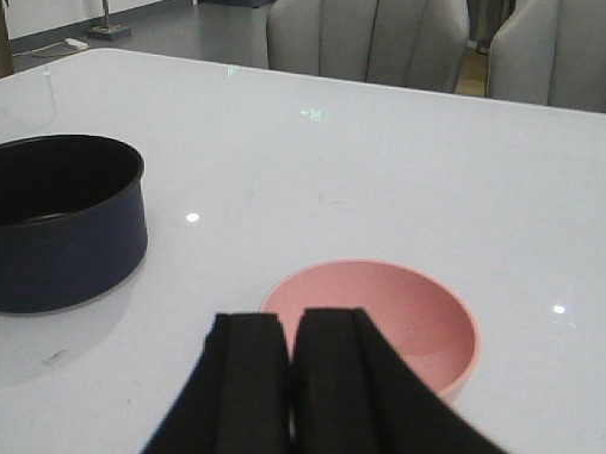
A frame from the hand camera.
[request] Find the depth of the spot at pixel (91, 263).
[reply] Approx. 45.2 cm
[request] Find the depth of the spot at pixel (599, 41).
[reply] Approx. 118.7 cm
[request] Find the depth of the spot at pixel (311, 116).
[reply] Approx. 83.2 cm
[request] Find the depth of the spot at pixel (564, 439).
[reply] Approx. 37.3 cm
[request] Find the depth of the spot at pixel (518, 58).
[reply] Approx. 118.7 cm
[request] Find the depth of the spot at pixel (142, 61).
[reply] Approx. 106.5 cm
